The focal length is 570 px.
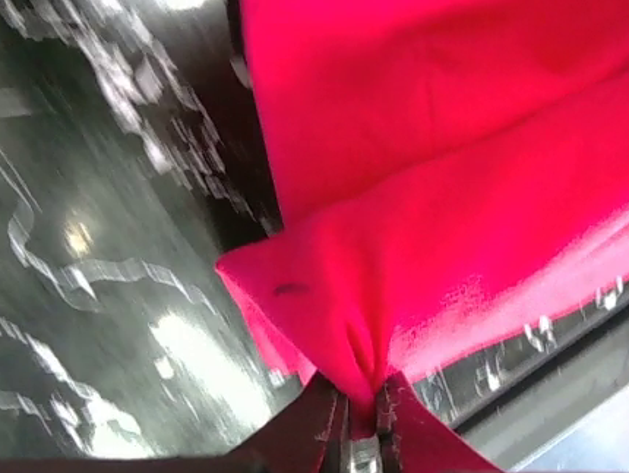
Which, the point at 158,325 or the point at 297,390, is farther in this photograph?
the point at 158,325

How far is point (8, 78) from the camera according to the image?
0.157 metres

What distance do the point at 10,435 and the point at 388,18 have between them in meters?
0.206

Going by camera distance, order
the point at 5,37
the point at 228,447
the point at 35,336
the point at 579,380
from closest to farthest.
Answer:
the point at 228,447, the point at 5,37, the point at 35,336, the point at 579,380

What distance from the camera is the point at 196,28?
169mm

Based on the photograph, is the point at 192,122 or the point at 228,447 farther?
the point at 192,122

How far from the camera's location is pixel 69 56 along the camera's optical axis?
160mm

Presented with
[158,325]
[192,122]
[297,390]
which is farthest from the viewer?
[158,325]

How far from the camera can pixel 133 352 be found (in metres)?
0.228

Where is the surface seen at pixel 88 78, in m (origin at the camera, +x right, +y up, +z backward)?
(-0.061, 0.043, -0.165)

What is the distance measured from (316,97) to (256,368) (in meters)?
0.134

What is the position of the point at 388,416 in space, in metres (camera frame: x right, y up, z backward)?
(0.013, -0.032, -0.097)

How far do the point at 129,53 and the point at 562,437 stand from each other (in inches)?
19.94

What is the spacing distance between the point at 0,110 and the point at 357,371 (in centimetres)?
11.8

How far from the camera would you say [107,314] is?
0.697 ft

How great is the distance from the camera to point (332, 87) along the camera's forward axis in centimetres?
18.7

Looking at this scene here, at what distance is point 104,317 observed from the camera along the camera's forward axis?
213 mm

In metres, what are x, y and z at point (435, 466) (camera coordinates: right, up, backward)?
(0.017, -0.032, -0.075)

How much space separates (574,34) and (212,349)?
0.611 feet

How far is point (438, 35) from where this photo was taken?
18.8 cm

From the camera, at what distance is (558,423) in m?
0.483

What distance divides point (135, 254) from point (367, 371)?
0.113 meters

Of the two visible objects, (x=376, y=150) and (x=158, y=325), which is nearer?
(x=376, y=150)
